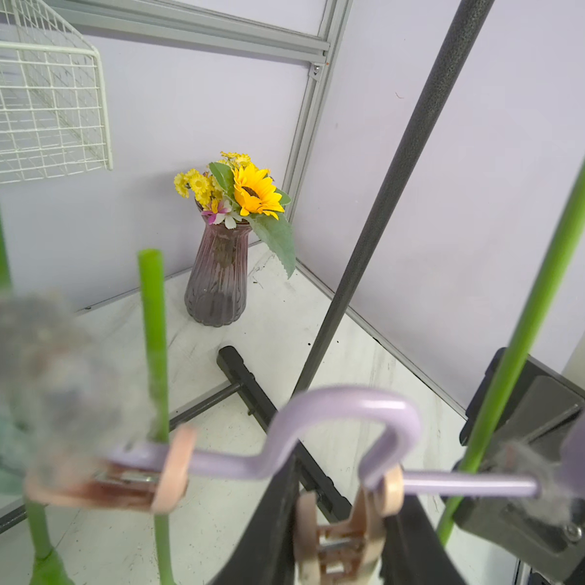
Which way is the peach plastic clothespin located at [337, 551] from the fingertips, left or right, and how far?
1 mm to the left
please estimate depth for the peach plastic clothespin located at [337, 551]
approximately 80 mm
